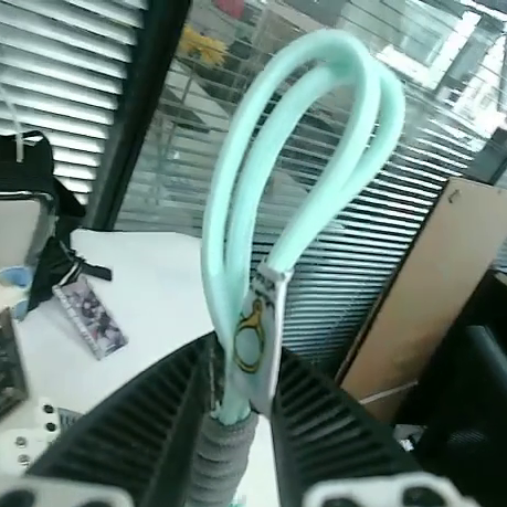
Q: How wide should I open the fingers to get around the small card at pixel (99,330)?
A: 1.7 inches
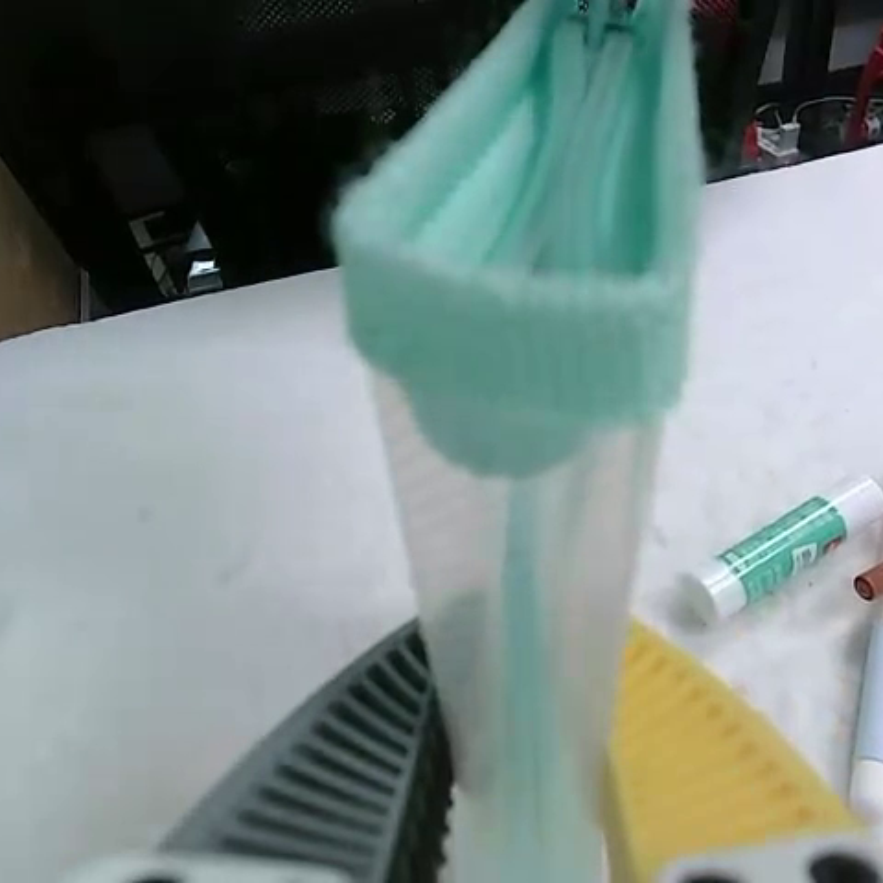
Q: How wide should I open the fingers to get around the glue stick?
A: 0.7 inches
